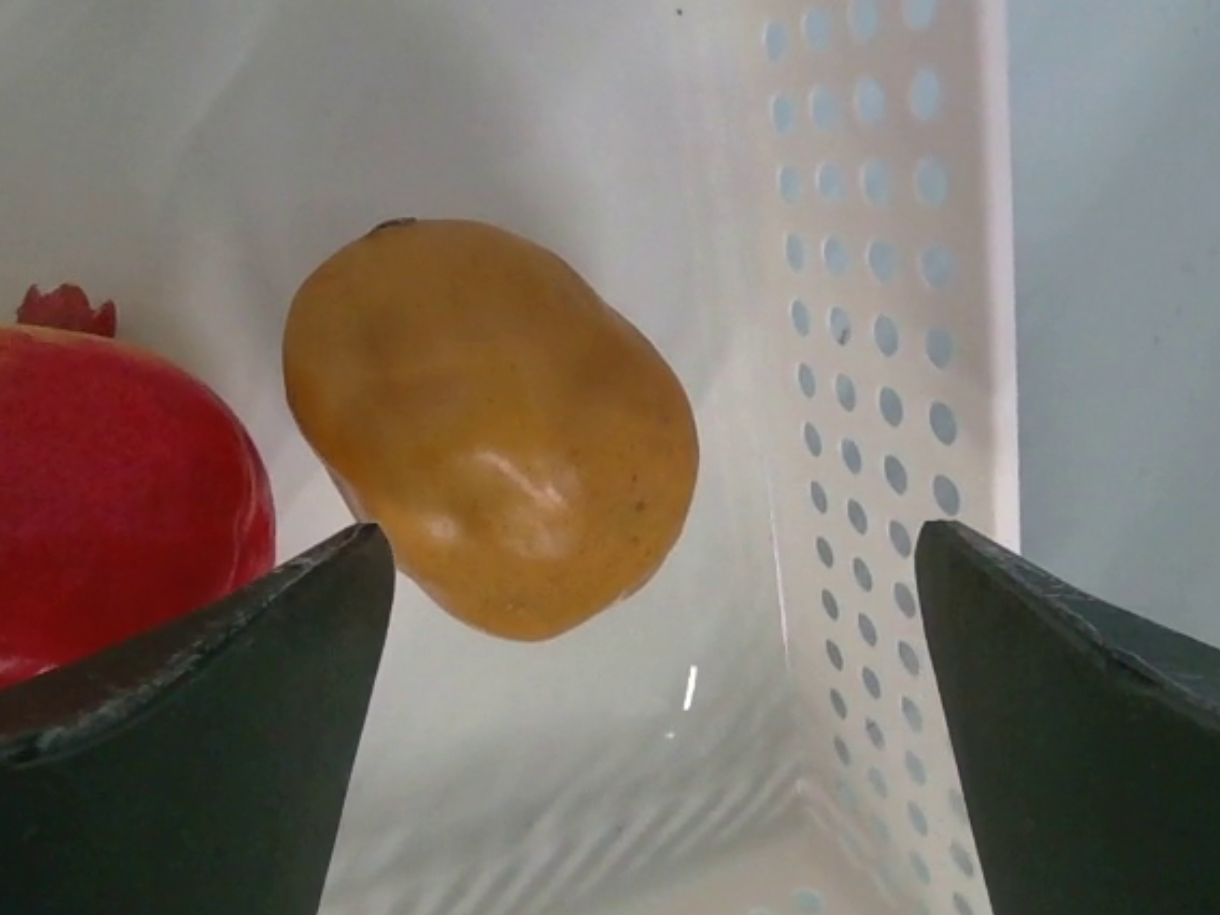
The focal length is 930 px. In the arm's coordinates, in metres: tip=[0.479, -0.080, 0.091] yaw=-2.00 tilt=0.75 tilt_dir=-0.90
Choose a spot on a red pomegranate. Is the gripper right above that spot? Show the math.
Red pomegranate: pixel (5, 491)
Where the gripper would land: (612, 519)
Gap right in the image ~ -0.088 m
Gap up in the image ~ 0.018 m
Image right, in the arm's axes = (cos(yaw), sin(yaw)) = (cos(-2.00), sin(-2.00)) = (-0.416, -0.909)
Image up, in the arm's axes = (-sin(yaw), cos(yaw)) = (0.909, -0.416)
Move = gap right * image right + gap up * image up = -0.088 * (-0.416, -0.909) + 0.018 * (0.909, -0.416) = (0.053, 0.073) m
Goal = tip + move = (0.479, -0.080) + (0.053, 0.073) = (0.532, -0.007) m
Distance to move = sqrt(0.053**2 + 0.073**2) = 0.090 m
Lined up (within 0.02 m)? 0.090 >= 0.02, so no
